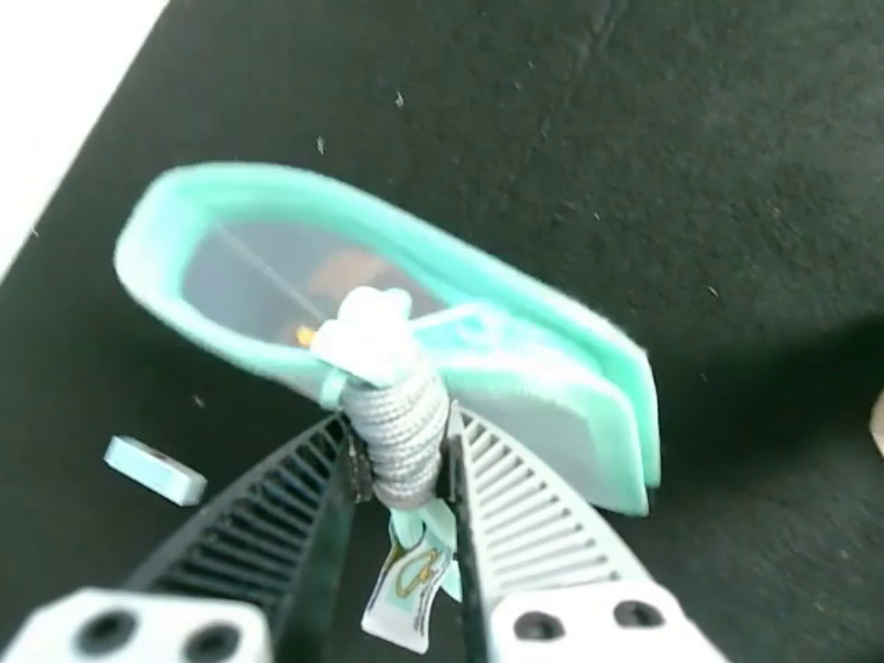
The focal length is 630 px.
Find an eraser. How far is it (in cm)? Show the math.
Location: (133, 459)
Opposite edges: (146, 487), (164, 454)
Span in the image = sqrt((164 - 146)^2 + (487 - 454)^2) = 38 px
Physical span ≈ 2.2 cm
Distance = focal length * physical span / span in the image = 630 * 2.2 / 38 = 36.5 cm
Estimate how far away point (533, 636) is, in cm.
7.6
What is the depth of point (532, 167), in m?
0.34
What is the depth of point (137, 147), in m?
0.41
